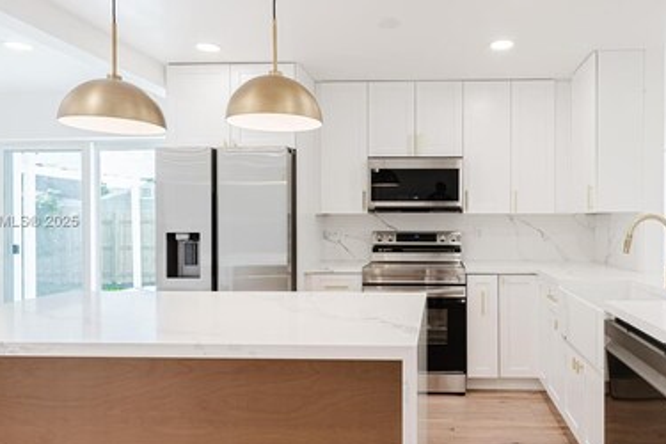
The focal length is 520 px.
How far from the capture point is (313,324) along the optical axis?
1625mm

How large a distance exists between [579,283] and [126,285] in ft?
13.6

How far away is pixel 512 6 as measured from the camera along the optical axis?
8.38 feet

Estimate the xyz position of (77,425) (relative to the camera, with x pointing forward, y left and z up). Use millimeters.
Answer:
(1847, 803, -656)

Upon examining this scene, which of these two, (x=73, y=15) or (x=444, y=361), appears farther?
(x=444, y=361)

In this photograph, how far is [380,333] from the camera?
4.75ft

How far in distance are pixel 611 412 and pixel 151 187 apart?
4.46m

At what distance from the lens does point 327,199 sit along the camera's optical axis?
4196 mm

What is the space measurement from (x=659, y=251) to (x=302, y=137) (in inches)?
101

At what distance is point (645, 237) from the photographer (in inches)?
126

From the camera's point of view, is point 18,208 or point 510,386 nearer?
point 510,386

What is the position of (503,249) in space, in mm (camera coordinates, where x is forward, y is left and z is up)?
(4207, -1443, -231)

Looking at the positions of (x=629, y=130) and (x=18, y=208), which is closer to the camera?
(x=629, y=130)

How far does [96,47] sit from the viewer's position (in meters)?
3.30

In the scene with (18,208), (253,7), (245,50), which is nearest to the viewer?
(253,7)

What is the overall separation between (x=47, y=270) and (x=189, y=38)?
3268 mm

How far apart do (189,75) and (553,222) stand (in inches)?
119

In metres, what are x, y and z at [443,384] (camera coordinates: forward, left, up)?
(3.68, -0.81, -1.17)

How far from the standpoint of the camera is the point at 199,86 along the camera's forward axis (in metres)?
3.89

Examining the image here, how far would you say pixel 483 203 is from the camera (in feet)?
13.0

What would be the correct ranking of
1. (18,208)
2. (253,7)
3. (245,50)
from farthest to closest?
(18,208) > (245,50) > (253,7)

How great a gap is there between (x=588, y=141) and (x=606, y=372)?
6.17 ft

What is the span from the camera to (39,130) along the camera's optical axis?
17.2ft
